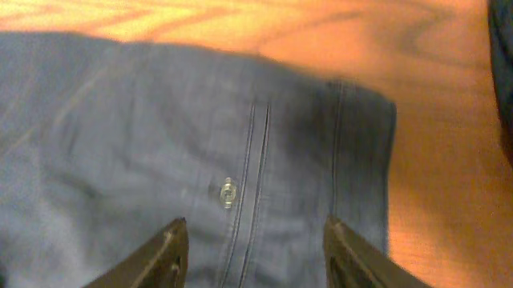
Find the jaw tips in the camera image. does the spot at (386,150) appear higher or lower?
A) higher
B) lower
A
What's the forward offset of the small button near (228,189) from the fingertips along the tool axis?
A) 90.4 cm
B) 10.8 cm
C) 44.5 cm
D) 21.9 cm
B
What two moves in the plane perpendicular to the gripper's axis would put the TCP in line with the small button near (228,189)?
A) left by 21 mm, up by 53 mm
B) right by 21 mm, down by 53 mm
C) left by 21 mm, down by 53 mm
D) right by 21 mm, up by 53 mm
C
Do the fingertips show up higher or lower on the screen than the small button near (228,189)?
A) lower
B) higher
A
